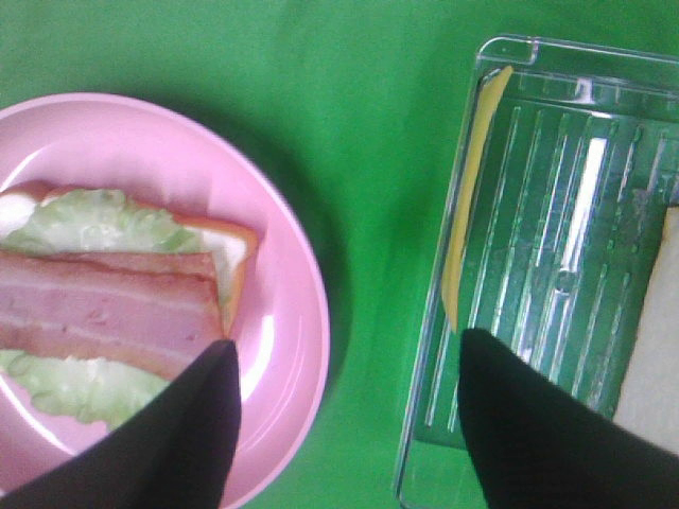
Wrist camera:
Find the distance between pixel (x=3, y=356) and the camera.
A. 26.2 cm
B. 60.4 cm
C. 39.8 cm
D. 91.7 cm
A
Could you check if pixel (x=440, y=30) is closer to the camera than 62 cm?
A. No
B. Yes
B
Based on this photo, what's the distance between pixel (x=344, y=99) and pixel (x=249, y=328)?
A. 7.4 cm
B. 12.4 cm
B
